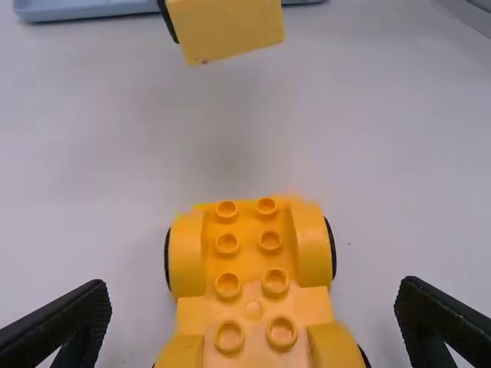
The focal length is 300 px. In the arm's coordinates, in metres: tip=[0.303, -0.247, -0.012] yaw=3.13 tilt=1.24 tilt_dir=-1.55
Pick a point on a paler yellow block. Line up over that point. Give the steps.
Paler yellow block: pixel (215, 30)
Going straight down, the gripper lands at: (255, 304)
Error right in the picture ≈ -0.007 m
Error up in the picture ≈ 0.070 m
Picture right, in the arm's axes = (cos(yaw), sin(yaw)) = (cos(3.13), sin(3.13)) = (-1.000, 0.012)
Picture up, in the arm's axes = (-sin(yaw), cos(yaw)) = (-0.012, -1.000)
Move = error right × picture right + error up × picture up = -0.007 × (-1.000, 0.012) + 0.070 × (-0.012, -1.000) = (0.006, -0.070) m
Goal = tip + move = (0.303, -0.247) + (0.006, -0.070) = (0.309, -0.317) m
Length of the move = √(0.006² + (-0.070)²) = 0.070 m
Lined up before the move (within 0.02 m)? 0.070 ≥ 0.02, so no
